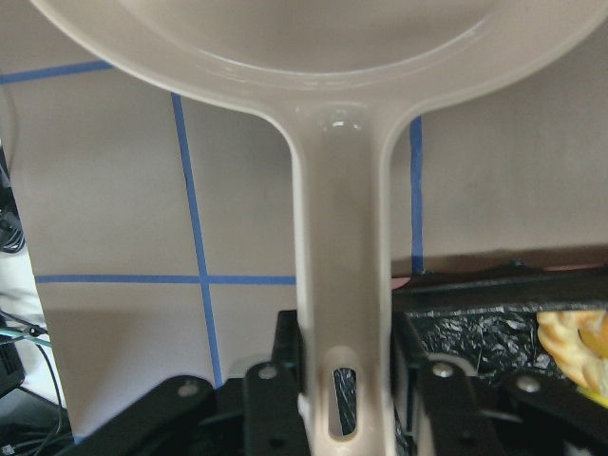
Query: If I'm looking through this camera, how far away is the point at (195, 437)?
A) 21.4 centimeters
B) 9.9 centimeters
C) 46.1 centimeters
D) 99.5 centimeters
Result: B
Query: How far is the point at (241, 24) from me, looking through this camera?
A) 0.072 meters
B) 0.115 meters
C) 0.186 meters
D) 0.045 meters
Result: C
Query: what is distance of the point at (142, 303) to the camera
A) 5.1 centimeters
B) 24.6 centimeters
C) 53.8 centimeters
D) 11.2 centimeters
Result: C
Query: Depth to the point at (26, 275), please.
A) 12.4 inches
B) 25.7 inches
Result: B
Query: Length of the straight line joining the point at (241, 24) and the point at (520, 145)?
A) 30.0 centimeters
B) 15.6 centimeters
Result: A
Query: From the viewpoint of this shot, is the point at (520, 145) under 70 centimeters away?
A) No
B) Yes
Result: B
